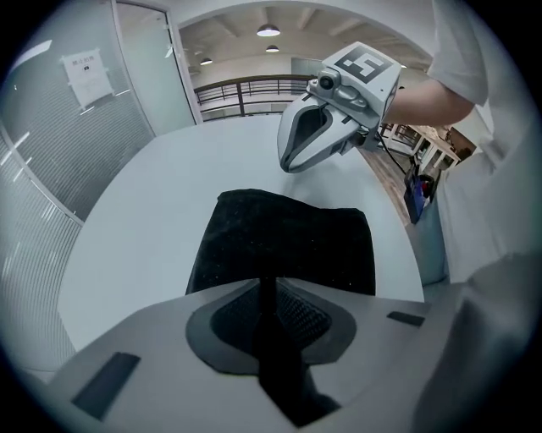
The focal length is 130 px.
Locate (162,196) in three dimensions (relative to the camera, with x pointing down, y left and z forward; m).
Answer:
(-0.045, 0.236, 0.238)

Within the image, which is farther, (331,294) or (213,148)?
(213,148)

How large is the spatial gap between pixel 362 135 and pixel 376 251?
0.167 m

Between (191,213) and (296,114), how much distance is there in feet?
0.736

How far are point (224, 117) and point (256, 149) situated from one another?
6.926ft

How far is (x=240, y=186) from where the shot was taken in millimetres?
239

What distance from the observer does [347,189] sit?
22.0cm

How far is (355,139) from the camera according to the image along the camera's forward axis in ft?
0.473

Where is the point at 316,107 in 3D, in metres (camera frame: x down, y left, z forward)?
(-0.139, -0.063, 0.126)

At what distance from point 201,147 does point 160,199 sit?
0.692 feet

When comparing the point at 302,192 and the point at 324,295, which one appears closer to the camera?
the point at 324,295

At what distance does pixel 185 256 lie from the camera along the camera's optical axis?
0.167m

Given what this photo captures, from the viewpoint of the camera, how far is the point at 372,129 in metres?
0.108

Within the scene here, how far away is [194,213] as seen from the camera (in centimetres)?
20.8

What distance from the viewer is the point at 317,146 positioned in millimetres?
126

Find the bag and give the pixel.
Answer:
[288, 237]

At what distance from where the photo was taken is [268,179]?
24.3cm

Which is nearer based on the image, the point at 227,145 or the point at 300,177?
the point at 300,177
